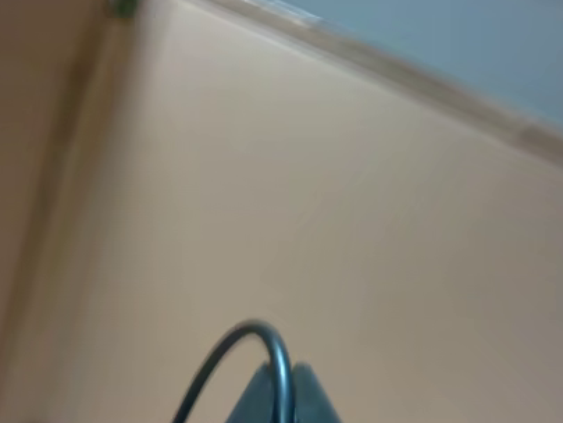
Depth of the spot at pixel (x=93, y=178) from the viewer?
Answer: 66.7 centimetres
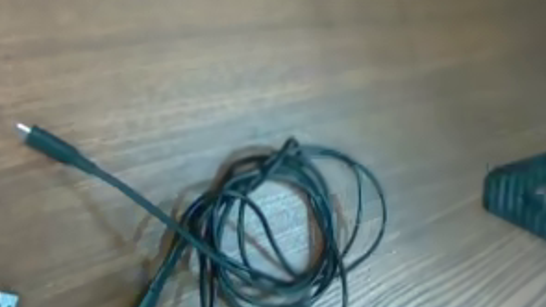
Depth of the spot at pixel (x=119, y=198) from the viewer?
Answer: 32.8 centimetres
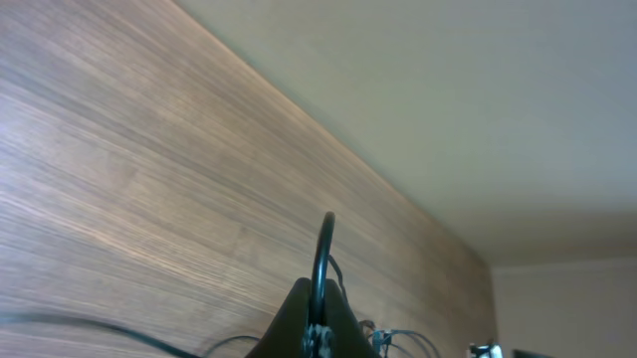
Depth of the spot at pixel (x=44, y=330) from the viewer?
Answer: 30.4 centimetres
